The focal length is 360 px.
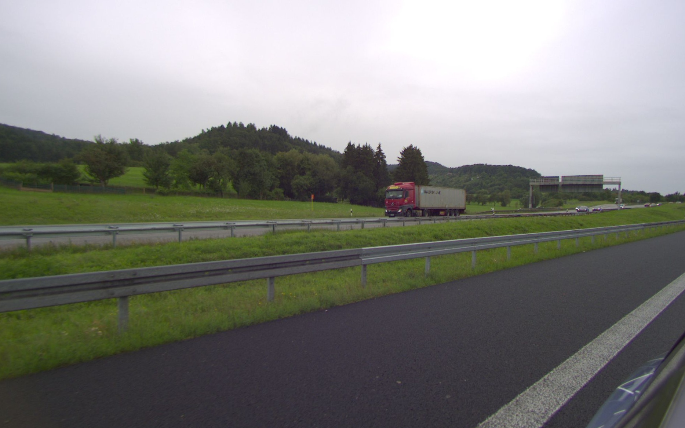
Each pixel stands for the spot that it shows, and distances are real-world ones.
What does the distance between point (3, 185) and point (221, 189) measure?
3111 centimetres

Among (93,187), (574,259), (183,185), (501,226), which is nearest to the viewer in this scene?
(574,259)

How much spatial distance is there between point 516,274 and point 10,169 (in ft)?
163

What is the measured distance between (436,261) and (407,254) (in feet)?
8.52

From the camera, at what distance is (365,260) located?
6679 millimetres

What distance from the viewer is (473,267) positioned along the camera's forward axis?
9.15m

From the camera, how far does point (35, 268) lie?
20.1 feet

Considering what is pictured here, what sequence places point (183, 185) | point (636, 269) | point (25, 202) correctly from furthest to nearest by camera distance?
point (183, 185), point (25, 202), point (636, 269)

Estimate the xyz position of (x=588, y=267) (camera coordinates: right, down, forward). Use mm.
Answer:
(6313, 1319, 9475)

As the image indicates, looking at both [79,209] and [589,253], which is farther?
[79,209]

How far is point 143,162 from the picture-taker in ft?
179

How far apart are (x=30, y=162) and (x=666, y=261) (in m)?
53.2

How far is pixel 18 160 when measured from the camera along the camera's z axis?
129 feet

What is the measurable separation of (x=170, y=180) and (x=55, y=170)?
18220 millimetres

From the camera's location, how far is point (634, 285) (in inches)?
287

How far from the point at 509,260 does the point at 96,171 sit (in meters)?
48.0

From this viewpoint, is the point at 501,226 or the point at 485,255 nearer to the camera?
the point at 485,255

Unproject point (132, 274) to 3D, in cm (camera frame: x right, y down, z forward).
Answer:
(-400, 111, 690)

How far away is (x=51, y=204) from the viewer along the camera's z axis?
26.9 m

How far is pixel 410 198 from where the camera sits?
1566 inches

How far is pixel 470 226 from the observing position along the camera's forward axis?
54.2 ft

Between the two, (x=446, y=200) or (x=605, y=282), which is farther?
(x=446, y=200)

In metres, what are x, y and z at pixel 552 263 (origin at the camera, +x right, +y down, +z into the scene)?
(5.78, 1.31, 10.12)
